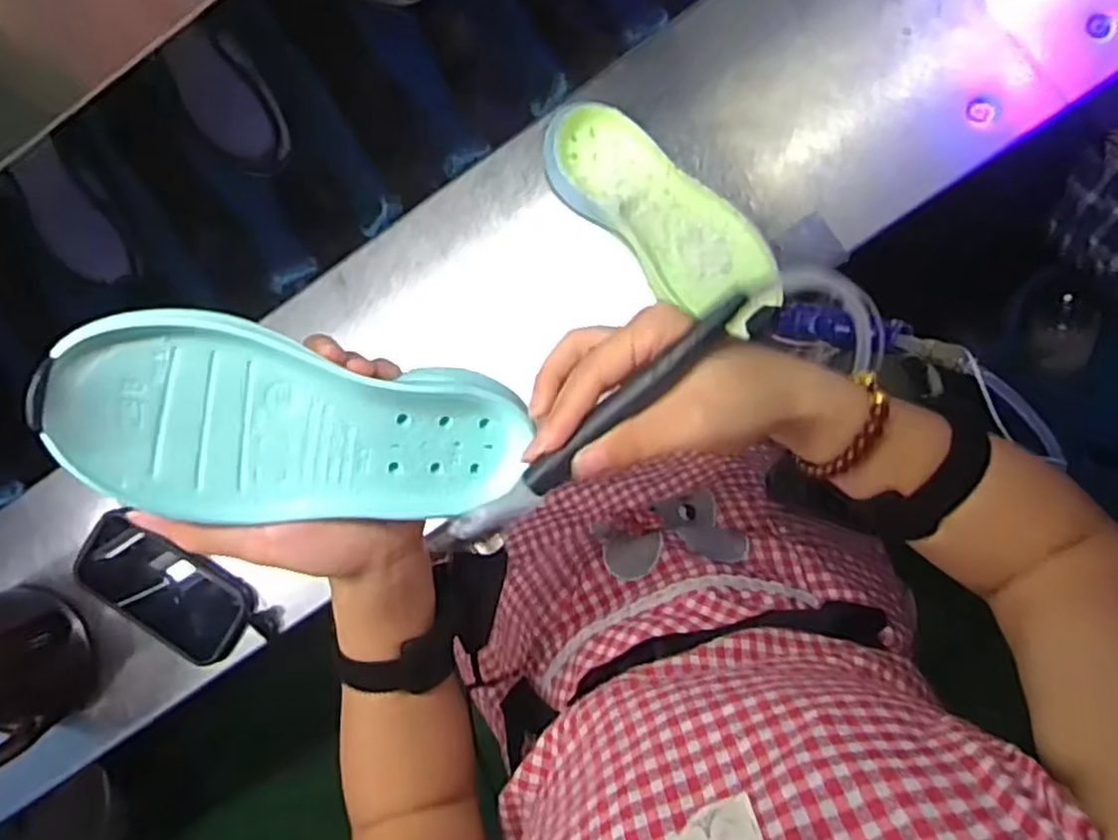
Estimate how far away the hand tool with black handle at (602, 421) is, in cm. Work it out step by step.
Edge pixels: (431, 553), (747, 301)
Physical size parallel to the image plane ≈ 17.1 cm
Size in pixels = √((747 - 431)² + (553 - 301)²) = 404 px
Focal length ≈ 730 px
Distance from the camera = focal length · physical size / size in pixels = 730 · 17.1 / 404 = 30.9 cm
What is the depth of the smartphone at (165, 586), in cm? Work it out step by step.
Edge pixels: (86, 539), (241, 637)
Physical size parallel to the image plane ≈ 16.3 cm
Size in pixels = √((241 - 86)² + (637 - 539)²) = 183 px
Distance from the camera = focal length · physical size / size in pixels = 730 · 16.3 / 183 = 65.0 cm
